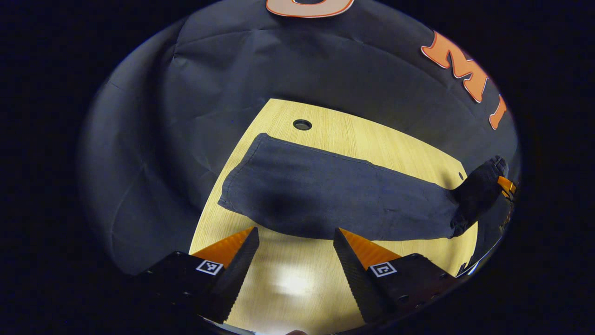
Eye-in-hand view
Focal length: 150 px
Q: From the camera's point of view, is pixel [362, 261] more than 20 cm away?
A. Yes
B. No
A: B.
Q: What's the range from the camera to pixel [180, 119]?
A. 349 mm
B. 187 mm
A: A.
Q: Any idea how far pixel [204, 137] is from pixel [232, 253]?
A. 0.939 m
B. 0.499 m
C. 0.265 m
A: B.
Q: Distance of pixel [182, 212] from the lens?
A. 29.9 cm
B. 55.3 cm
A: B.
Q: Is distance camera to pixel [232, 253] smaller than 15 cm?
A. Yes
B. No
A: A.
